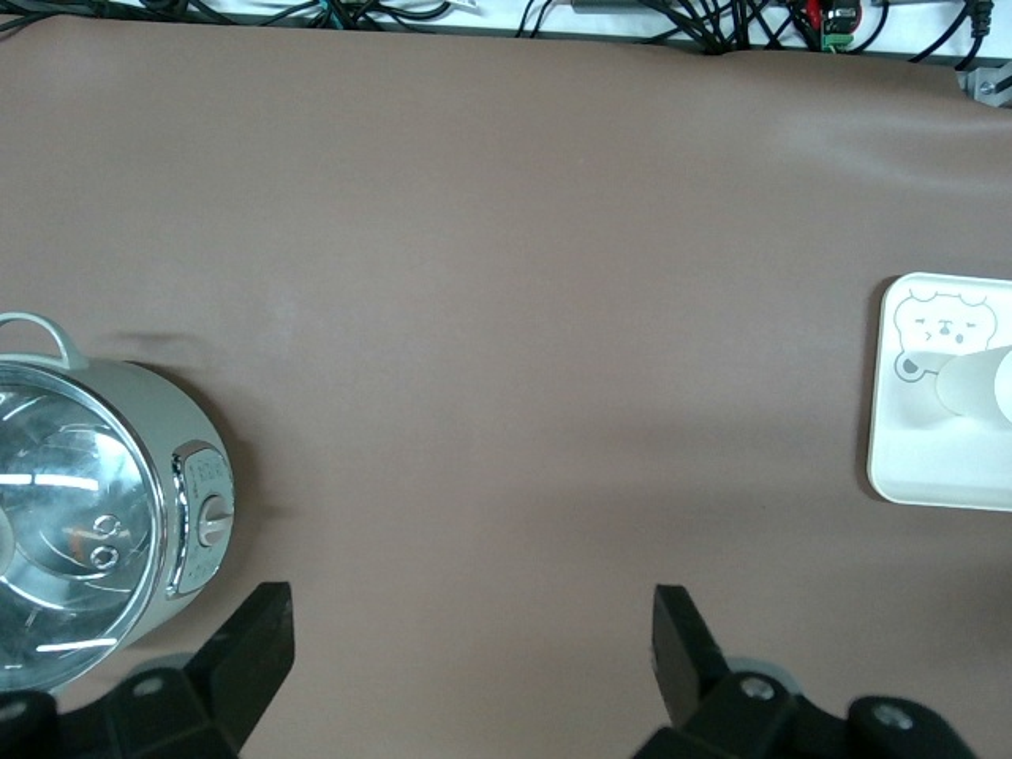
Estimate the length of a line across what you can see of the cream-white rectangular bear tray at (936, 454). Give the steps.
Physical size ≈ 22.1 cm
Opposite edges: (940, 275), (940, 505)
Apparent size = 505 - 275 = 230 px
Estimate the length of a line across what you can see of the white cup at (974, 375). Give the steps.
Physical size ≈ 5.7 cm
Opposite edges: (974, 353), (974, 416)
Apparent size = 416 - 353 = 63 px
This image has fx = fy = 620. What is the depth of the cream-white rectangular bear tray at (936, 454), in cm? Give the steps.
Depth = focal length × physical size / apparent size = 620 × 22.1 / 230 = 59.6 cm
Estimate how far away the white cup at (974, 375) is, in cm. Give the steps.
Depth = focal length × physical size / apparent size = 620 × 5.7 / 63 = 56.1 cm
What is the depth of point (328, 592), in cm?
57.4
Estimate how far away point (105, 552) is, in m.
0.514
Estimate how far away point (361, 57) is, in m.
0.573
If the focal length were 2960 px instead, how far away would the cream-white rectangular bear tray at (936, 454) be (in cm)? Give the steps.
Depth = focal length × physical size / apparent size = 2960 × 22.1 / 230 = 284.4 cm
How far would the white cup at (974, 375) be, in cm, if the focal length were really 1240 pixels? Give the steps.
Depth = focal length × physical size / apparent size = 1240 × 5.7 / 63 = 112.2 cm
